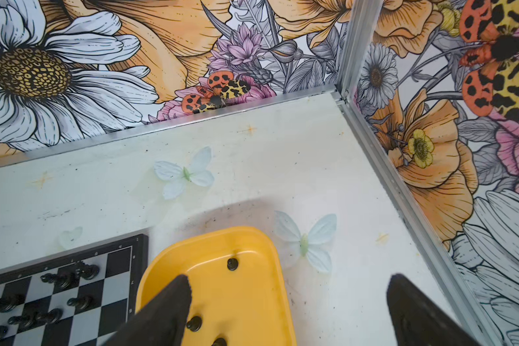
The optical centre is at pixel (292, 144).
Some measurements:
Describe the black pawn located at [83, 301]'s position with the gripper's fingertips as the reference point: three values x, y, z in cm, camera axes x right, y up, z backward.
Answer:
[-26.4, -12.0, -19.0]
